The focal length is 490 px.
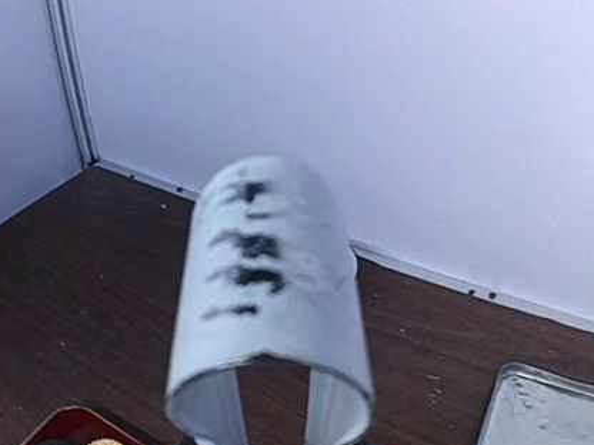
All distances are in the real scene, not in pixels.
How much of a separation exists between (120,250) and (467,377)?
0.445 m

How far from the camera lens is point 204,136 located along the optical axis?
662mm

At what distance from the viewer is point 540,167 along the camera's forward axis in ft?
1.478

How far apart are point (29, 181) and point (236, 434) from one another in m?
0.795

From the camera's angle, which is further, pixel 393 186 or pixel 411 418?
pixel 393 186

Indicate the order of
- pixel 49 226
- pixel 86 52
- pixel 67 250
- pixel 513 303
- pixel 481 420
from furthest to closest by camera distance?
pixel 86 52 > pixel 49 226 > pixel 67 250 > pixel 513 303 > pixel 481 420

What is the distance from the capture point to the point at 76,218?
65.8 centimetres

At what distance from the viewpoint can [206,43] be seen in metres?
0.575

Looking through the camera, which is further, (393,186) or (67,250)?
(67,250)

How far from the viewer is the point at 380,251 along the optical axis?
0.609 metres

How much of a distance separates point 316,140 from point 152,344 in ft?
0.984

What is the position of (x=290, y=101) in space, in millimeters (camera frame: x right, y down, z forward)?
(-7, -143, 562)

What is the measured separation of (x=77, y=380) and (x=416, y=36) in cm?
48.2

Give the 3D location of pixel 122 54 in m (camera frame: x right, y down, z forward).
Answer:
(-0.260, -0.249, 0.660)

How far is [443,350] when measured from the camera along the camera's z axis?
47.5 centimetres

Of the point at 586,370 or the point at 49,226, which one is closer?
the point at 586,370

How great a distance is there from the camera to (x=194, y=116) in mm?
651

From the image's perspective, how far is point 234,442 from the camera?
0.243 ft

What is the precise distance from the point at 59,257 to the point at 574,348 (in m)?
0.638

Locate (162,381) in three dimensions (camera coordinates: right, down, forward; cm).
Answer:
(-12.9, 15.6, 44.3)

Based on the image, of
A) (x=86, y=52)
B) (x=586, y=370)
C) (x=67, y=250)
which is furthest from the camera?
(x=86, y=52)

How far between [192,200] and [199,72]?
0.630 feet

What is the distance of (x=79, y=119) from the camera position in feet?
2.525
